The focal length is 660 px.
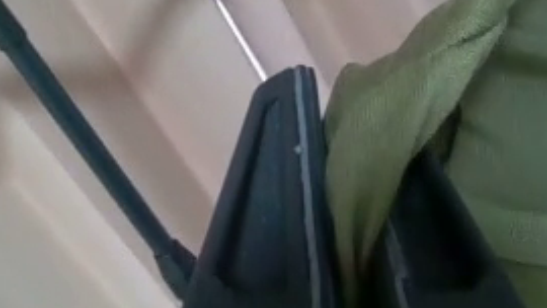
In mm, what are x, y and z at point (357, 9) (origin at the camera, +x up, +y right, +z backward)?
(161, 92, -728)

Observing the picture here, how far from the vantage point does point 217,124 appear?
0.72 metres

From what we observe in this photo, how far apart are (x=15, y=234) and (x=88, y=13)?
25.5 centimetres

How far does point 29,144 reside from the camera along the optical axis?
66.6 centimetres

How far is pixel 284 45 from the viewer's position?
2.206 ft

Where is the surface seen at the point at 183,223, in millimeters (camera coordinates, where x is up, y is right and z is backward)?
(-78, -105, -777)

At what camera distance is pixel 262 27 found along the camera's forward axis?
660 mm

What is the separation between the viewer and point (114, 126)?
700 millimetres

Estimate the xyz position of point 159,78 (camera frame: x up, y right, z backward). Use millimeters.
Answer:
(81, -119, -691)

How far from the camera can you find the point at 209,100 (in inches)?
27.75

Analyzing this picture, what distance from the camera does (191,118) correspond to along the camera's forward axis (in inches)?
28.29

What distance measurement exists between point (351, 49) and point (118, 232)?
329 mm

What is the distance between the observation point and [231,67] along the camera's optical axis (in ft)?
2.24

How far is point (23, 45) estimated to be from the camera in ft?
1.52
